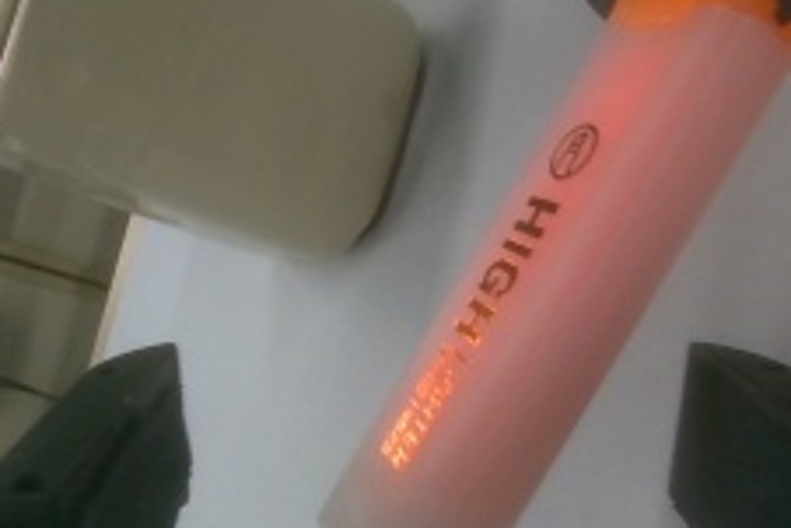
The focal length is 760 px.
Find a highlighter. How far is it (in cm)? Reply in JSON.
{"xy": [694, 57], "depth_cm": 8.4}
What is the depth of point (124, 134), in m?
0.182
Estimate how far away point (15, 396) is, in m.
1.415
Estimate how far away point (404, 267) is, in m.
0.218
